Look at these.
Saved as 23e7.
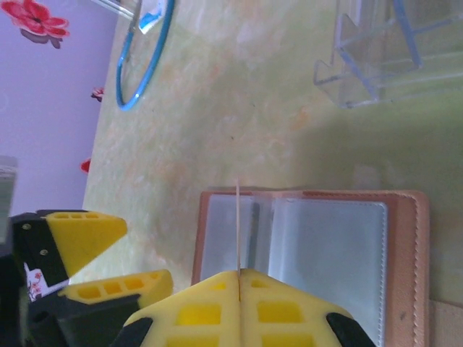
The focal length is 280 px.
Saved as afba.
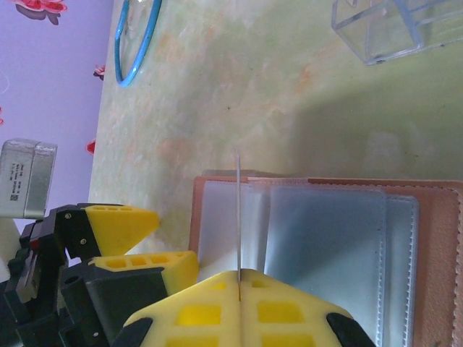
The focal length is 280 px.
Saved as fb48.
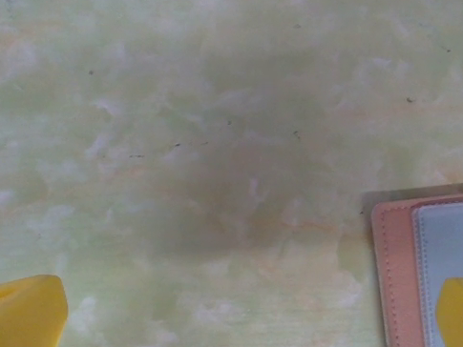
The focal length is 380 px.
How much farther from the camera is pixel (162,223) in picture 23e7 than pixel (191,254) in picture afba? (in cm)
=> 11.0 cm
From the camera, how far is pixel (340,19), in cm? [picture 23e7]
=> ~15.9 cm
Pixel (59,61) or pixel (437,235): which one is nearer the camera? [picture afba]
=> Pixel (437,235)
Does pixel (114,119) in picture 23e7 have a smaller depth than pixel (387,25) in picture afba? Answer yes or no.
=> No
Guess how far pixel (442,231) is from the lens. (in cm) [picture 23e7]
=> ~10.7 cm
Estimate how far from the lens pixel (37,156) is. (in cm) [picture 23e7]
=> ~58.7 cm
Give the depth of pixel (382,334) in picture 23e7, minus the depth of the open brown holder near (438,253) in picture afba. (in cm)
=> 2.8 cm
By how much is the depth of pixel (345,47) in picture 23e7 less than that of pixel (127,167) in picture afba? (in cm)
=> 21.8 cm
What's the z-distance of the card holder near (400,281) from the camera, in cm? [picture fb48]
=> ~15.6 cm
